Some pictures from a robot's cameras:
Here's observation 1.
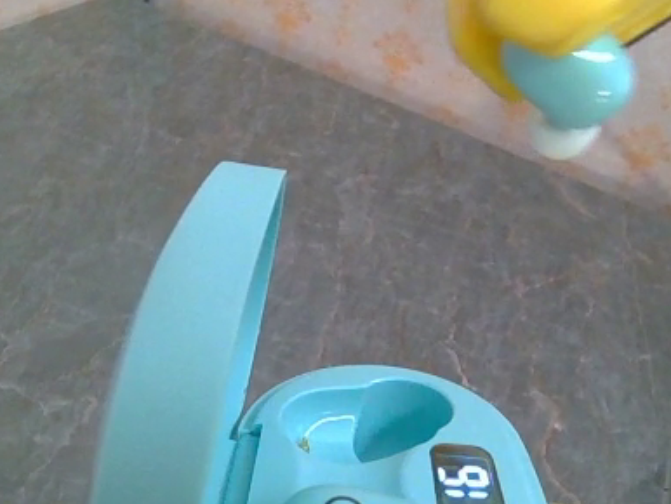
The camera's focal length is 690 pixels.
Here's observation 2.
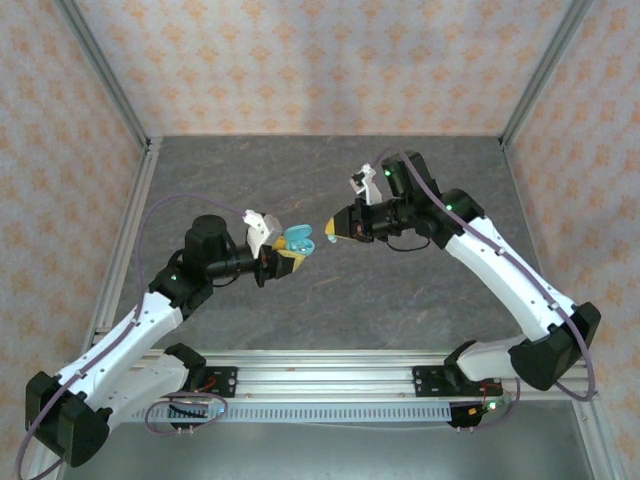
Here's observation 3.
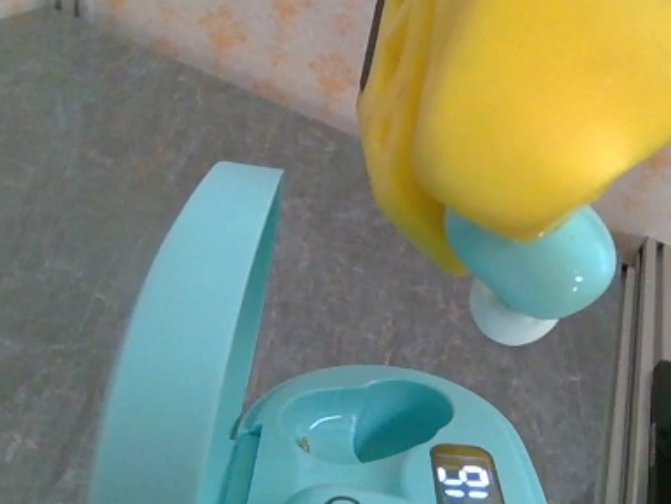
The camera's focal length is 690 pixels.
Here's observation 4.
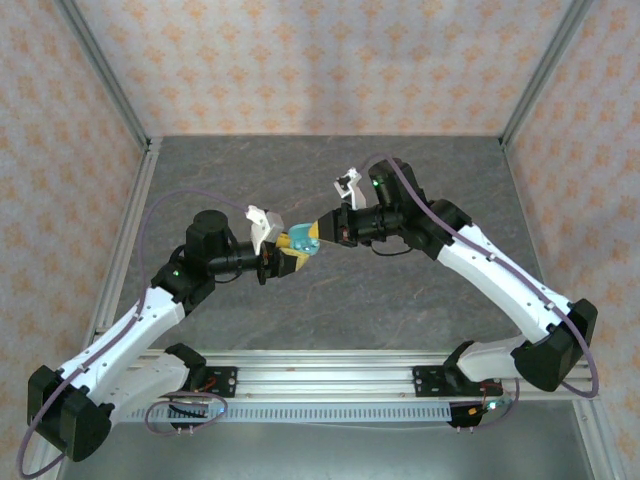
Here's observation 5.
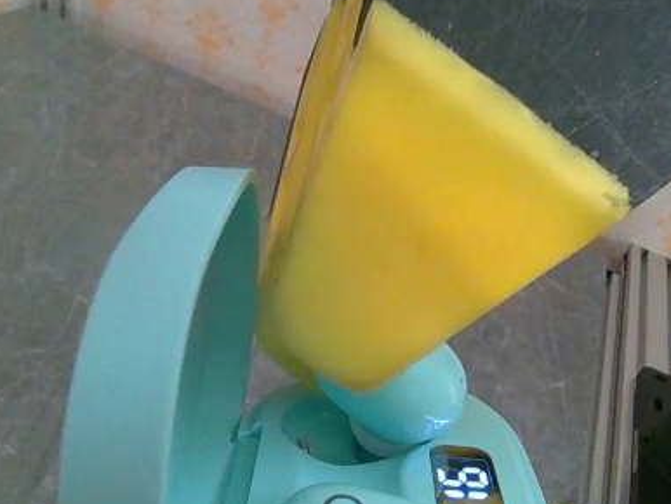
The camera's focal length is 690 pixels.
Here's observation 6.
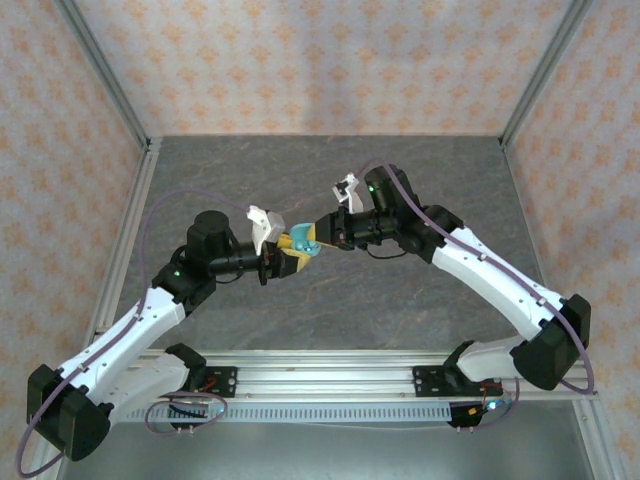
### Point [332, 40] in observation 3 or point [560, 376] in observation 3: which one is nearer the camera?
Point [560, 376] in observation 3

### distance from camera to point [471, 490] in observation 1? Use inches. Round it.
3 inches

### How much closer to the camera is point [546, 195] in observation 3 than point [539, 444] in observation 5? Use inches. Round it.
16 inches

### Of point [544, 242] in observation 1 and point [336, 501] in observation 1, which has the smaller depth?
Point [336, 501] in observation 1

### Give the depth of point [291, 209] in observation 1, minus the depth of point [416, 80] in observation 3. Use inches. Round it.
19 inches

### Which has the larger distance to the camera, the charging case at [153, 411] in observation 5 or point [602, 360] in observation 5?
Point [602, 360] in observation 5

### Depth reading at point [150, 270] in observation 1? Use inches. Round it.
19 inches

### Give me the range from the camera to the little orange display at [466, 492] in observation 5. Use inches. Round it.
3 inches

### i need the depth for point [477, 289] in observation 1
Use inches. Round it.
21 inches

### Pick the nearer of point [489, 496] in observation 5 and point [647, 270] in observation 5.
Point [489, 496] in observation 5

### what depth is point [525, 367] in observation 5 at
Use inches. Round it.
21 inches

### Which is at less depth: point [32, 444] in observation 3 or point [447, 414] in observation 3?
Point [447, 414] in observation 3

